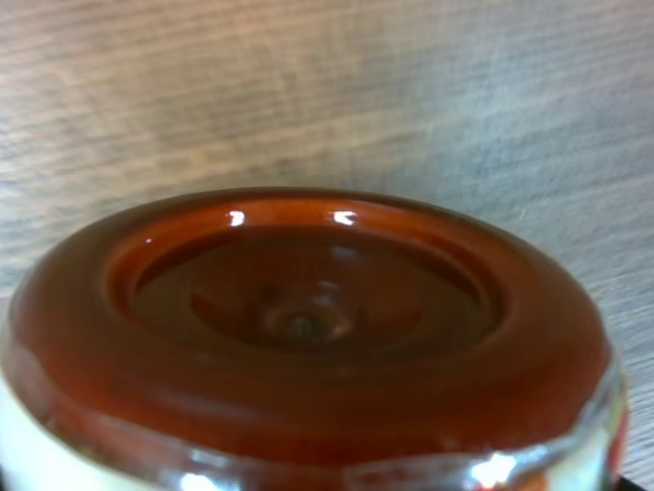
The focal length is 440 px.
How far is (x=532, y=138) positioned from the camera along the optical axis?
0.419 ft

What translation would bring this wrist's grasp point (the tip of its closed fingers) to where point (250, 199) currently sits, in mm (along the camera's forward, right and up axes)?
(9, -11, 45)

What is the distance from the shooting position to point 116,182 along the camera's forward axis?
10.0 centimetres

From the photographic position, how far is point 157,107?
0.098m

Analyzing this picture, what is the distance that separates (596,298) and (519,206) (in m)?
0.047

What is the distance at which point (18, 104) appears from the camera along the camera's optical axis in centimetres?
9.0

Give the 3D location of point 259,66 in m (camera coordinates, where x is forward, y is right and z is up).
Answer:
(0.102, -0.016, 0.042)

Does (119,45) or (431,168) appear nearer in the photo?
(119,45)

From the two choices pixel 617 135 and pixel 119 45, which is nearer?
pixel 119 45

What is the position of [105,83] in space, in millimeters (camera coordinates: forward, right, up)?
(94, -49, 36)

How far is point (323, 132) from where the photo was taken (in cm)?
11.1

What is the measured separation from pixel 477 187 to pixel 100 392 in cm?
10.6

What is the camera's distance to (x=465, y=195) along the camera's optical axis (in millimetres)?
126

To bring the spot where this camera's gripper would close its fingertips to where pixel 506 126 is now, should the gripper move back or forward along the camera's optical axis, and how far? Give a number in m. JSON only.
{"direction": "forward", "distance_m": 0.030}

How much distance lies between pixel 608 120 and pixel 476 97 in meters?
0.045

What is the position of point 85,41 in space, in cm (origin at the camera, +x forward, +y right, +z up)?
(9.1, -5.2, 4.4)

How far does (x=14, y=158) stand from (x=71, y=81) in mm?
21

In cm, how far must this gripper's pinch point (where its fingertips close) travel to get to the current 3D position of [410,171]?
6.6

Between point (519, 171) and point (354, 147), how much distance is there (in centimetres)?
5.0

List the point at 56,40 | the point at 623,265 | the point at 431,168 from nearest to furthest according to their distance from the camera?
the point at 56,40, the point at 431,168, the point at 623,265

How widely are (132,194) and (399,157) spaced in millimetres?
68

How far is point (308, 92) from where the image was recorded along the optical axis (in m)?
0.107

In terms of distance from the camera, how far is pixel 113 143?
0.098m

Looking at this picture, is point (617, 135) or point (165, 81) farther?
point (617, 135)

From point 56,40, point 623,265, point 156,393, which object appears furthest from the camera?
point 623,265

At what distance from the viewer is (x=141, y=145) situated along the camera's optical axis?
9.9 centimetres

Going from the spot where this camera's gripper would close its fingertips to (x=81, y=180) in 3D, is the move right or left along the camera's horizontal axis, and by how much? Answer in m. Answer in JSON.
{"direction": "left", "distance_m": 0.049}
